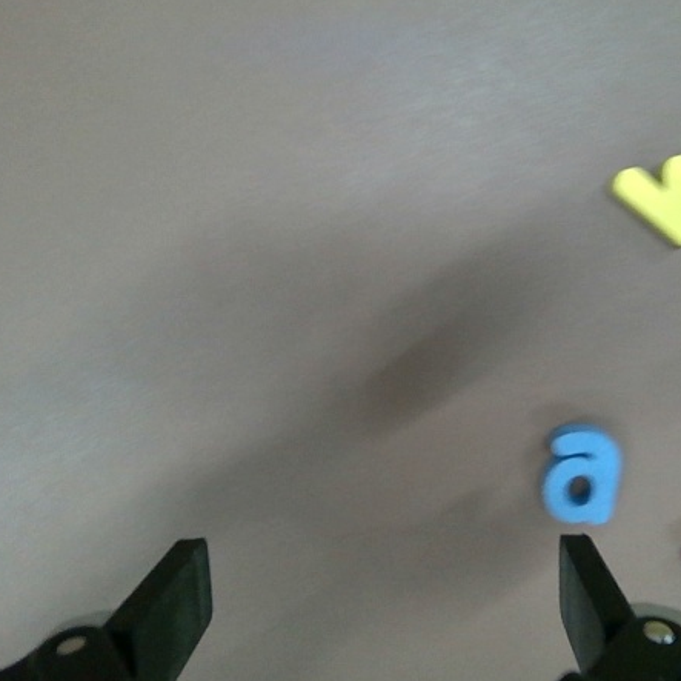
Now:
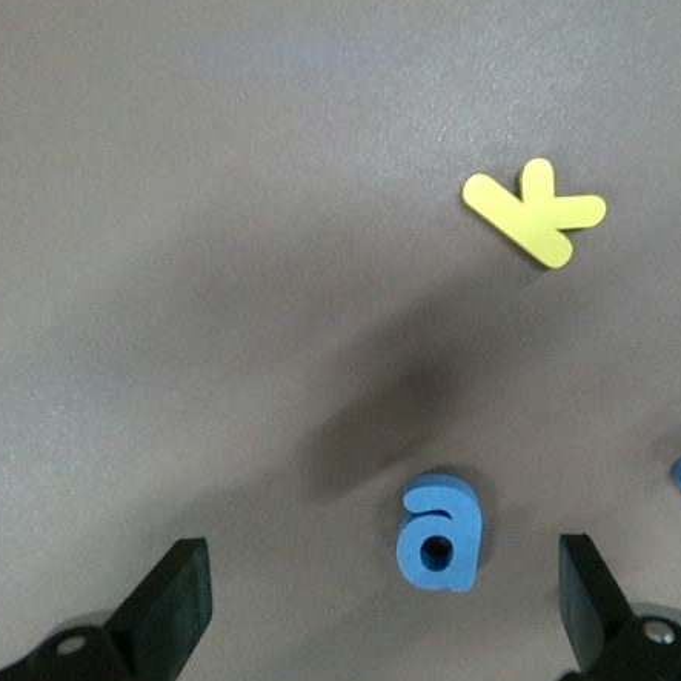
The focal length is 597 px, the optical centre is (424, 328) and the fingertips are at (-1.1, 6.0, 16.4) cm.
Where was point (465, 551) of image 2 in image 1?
[604, 488]
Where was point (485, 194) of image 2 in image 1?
[631, 184]
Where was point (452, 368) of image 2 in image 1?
[592, 334]
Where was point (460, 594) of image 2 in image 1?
[597, 526]
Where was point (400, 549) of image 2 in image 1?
[546, 488]
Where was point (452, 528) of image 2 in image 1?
[593, 468]
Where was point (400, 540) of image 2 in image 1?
[547, 480]
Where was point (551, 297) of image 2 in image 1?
[680, 272]
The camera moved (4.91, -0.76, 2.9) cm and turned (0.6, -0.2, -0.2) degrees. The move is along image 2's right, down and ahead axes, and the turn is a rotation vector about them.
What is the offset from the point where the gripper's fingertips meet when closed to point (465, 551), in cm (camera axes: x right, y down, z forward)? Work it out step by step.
Same point in image 1: (604, 488)
Lens distortion: small
Corrected for the turn = (604, 488) rotated by (-0.6, 0.2, 0.2) degrees = (606, 496)
Parallax in x = 606 - 465 = 141 px
Pixels from centre = 606 - 424 = 182 px
Depth = (focal length · move right - pixels from centre · move ahead) / parallax = (597 · 4.91 - 182 · 2.9) / 141 = (2931.27 - 527.8) / 141 = 2403.47 / 141 = 17.0 cm
Right of the camera = (x - centre x) · depth / focal length = (465 - 424) · 17.0 / 597 = 1.2 cm
Down from the camera = (y - centre y) · depth / focal length = (551 - 328) · 17.0 / 597 = 6.4 cm
Offset = (right, down, depth) - fingertips = (1.2, 6.4, 17.0) - (-1.1, 6.0, 16.4) = (2.3, 0.4, 0.6) cm
Between the fingers? maybe
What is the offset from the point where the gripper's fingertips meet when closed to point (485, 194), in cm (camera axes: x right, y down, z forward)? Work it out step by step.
Same point in image 1: (631, 184)
Lens distortion: small
Corrected for the turn = (631, 184) rotated by (-0.6, 0.2, 0.2) degrees = (633, 191)
Parallax in x = 633 - 485 = 148 px
Pixels from centre = 633 - 424 = 209 px
Depth = (focal length · move right - pixels from centre · move ahead) / parallax = (597 · 4.91 - 209 · 2.9) / 148 = (2931.27 - 606.1) / 148 = 2325.17 / 148 = 15.7 cm
Right of the camera = (x - centre x) · depth / focal length = (485 - 424) · 15.7 / 597 = 1.6 cm
Down from the camera = (y - centre y) · depth / focal length = (194 - 328) · 15.7 / 597 = -3.5 cm
Offset = (right, down, depth) - fingertips = (1.6, -3.5, 15.7) - (-1.1, 6.0, 16.4) = (2.7, -9.5, -0.7) cm
Between the fingers? no
